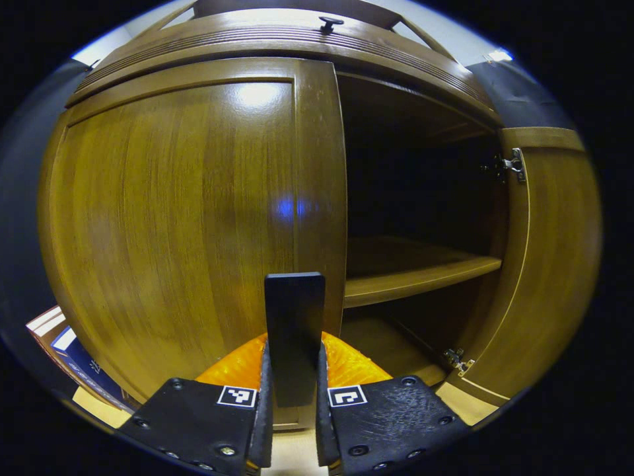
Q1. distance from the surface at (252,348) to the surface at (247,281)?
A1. About 48 mm.

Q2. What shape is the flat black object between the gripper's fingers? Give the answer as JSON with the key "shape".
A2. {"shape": "rectangular"}

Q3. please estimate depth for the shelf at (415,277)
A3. 180 mm.

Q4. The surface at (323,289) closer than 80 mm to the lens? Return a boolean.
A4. false

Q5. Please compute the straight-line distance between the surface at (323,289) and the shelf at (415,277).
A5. I'd say 118 mm.

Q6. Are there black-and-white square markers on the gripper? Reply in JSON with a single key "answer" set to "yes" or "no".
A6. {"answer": "yes"}

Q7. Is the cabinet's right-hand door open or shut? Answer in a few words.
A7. It is open.

